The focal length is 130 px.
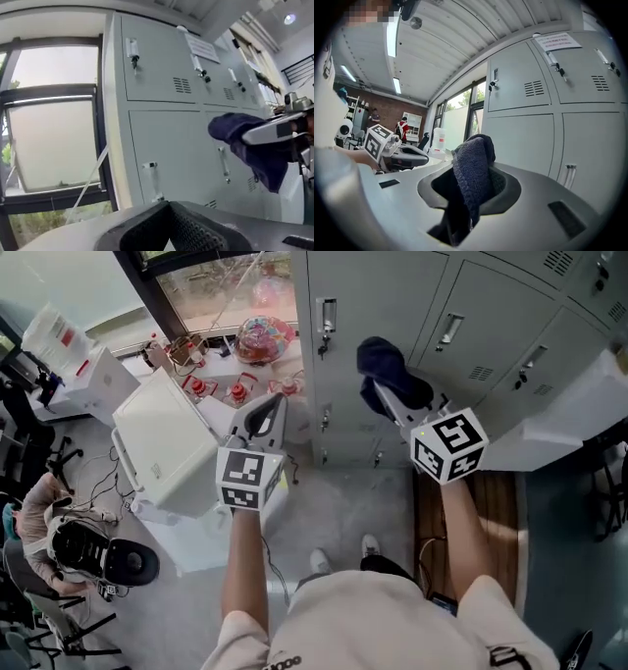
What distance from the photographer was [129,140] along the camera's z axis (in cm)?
33.0

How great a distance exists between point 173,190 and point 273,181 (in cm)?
24.6

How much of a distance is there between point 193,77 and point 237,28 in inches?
192.89

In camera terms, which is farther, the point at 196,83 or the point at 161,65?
the point at 196,83

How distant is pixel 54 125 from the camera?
0.925 meters

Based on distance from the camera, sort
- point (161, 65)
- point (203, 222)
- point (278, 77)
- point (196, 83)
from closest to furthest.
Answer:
1. point (203, 222)
2. point (161, 65)
3. point (196, 83)
4. point (278, 77)

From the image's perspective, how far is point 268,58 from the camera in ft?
13.204

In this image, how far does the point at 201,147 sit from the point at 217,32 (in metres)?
1.799

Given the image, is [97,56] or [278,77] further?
[278,77]

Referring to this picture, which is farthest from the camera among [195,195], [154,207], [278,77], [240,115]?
[278,77]

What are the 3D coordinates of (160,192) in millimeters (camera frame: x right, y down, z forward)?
(9, 177, 315)

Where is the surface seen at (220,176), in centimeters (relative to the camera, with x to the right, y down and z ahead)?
(22.6, 18.0, 41.1)

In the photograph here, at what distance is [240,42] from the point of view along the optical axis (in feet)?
12.529

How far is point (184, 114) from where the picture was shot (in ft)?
1.403

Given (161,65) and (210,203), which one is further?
(161,65)

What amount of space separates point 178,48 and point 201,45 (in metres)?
0.202

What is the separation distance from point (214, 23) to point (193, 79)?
1.490m

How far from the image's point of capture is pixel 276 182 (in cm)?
15.8

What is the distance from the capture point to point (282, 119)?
14.4cm

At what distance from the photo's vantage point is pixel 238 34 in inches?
141.91

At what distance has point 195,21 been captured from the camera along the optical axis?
145.0 cm

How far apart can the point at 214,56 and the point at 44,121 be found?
1317 mm

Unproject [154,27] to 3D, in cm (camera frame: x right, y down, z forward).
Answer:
(-1.8, -44.5, 52.2)
